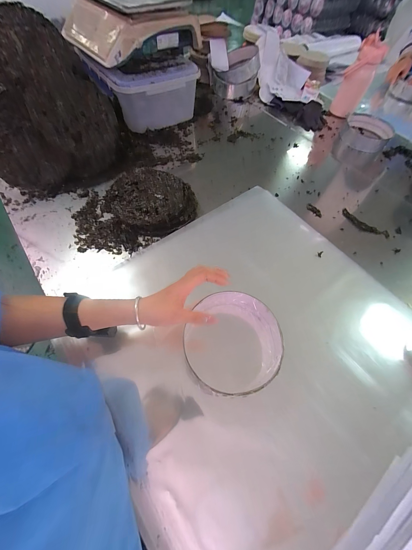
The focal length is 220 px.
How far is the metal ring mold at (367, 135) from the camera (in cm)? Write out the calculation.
Edge pixels: (347, 118), (392, 138)
Physical size ≈ 18.4 cm
Size in pixels = √((392 − 347)² + (138 − 118)²) = 49 px
Distance = focal length × physical size / size in pixels = 220 × 18.4 / 49 = 82.6 cm
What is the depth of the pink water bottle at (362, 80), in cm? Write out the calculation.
Edge pixels: (378, 31), (333, 115)
Physical size ≈ 35.9 cm
Size in pixels = √((378 − 333)² + (115 − 31)²) = 95 px
Distance = focal length × physical size / size in pixels = 220 × 35.9 / 95 = 83.1 cm
